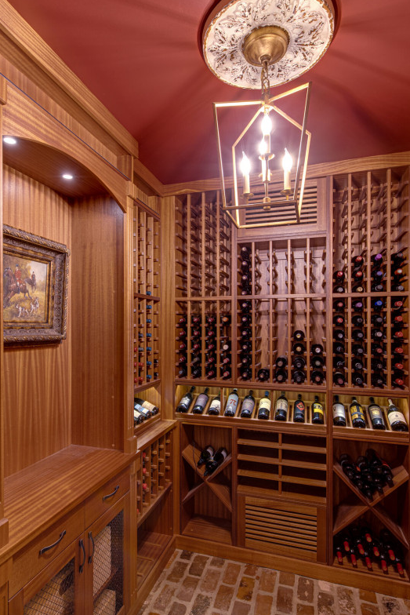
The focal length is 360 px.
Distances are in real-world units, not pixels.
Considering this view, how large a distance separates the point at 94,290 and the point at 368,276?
186 centimetres

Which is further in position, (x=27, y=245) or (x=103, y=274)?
(x=103, y=274)

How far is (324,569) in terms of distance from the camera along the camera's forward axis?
2.48m

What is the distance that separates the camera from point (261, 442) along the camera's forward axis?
2681 mm

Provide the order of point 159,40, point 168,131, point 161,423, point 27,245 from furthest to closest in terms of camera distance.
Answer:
point 161,423
point 168,131
point 27,245
point 159,40

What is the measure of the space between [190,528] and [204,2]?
3.26m

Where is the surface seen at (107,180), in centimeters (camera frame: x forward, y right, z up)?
(204, -55, 70)

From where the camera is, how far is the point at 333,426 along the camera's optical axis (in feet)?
8.44

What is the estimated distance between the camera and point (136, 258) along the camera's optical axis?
244 cm

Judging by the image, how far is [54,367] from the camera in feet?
6.66

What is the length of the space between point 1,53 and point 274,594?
3.22 metres

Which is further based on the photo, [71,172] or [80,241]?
[80,241]

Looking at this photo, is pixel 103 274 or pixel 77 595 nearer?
pixel 77 595

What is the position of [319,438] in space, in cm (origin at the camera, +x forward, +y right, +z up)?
(270, 86, -100)

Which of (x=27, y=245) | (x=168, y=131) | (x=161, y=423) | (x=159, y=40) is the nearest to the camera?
(x=159, y=40)

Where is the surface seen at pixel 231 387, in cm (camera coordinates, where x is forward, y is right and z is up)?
(287, 21, -65)

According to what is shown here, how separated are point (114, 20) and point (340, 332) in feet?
7.30

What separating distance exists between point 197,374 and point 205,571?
1417 mm

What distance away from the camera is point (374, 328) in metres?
2.60

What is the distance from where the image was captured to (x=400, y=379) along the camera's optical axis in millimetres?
2491

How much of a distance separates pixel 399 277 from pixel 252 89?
162 cm

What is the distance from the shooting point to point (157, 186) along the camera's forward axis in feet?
9.32

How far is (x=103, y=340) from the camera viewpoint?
2151 mm
